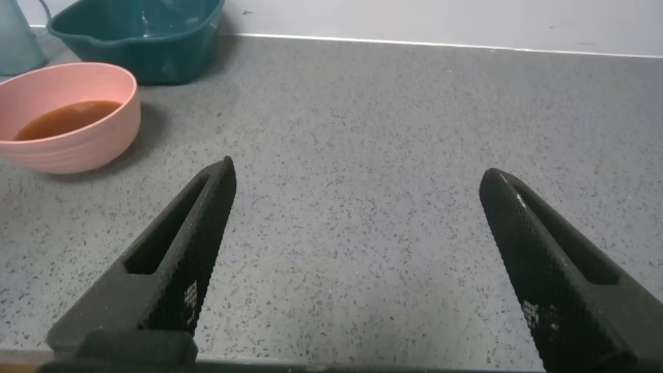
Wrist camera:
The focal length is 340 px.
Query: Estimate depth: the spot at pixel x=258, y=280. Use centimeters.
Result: 27.6 centimeters
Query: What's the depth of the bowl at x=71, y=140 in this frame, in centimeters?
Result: 30.6 centimeters
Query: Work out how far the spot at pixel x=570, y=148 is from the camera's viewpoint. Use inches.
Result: 15.8 inches
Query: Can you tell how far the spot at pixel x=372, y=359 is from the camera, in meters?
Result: 0.235 meters
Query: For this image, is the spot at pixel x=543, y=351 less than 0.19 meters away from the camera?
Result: yes
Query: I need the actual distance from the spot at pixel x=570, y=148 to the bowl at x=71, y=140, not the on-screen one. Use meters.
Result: 0.536 meters
